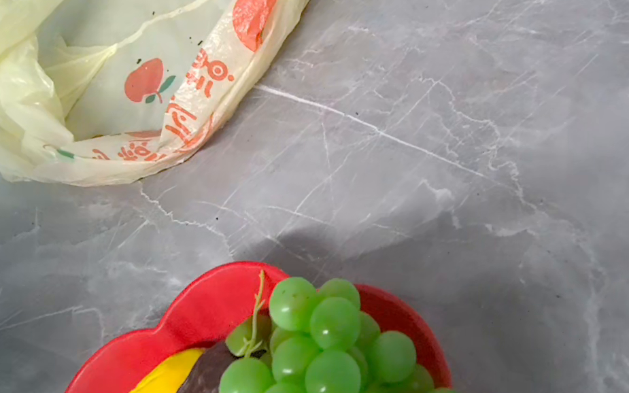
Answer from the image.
Let me know the depth of pixel (123, 101).
(A) 781 mm (B) 426 mm
Answer:
B
what's the real distance pixel (615, 142) to pixel (352, 368)
(A) 188 mm (B) 102 mm (C) 55 mm
Answer:
A
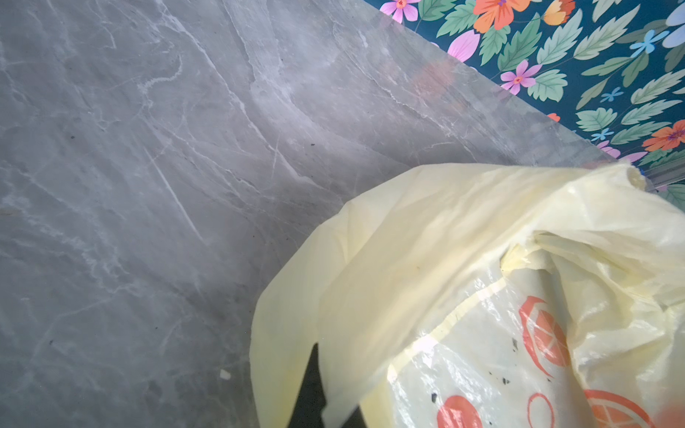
Let me know the depth of pixel (531, 120).
(A) 193 mm (B) 285 mm (C) 419 mm
Answer:
C
what's the real distance pixel (362, 36) to pixel (192, 100)
(A) 216 mm (B) 124 mm (C) 376 mm (D) 654 mm
Answer:
A
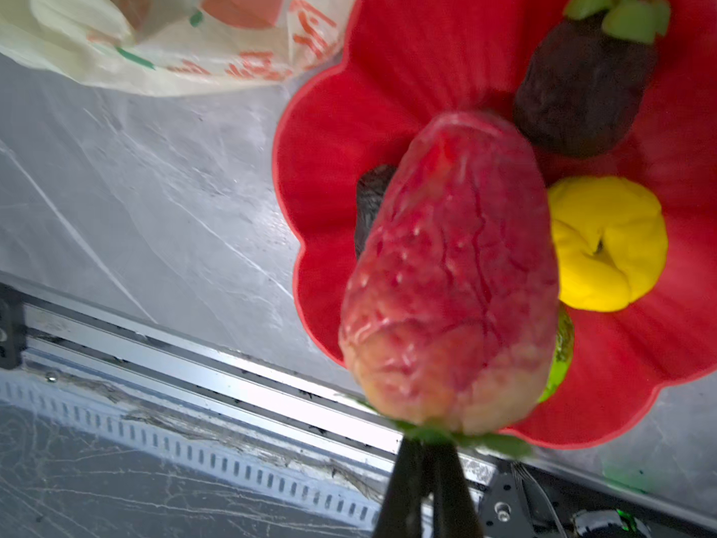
Let me know the depth of pixel (209, 260).
(A) 987 mm (B) 524 mm (C) 278 mm (D) 148 mm
Answer:
C
what's the real distance pixel (605, 3) to pixel (226, 128)
(A) 131 mm (B) 219 mm
Answer:
B
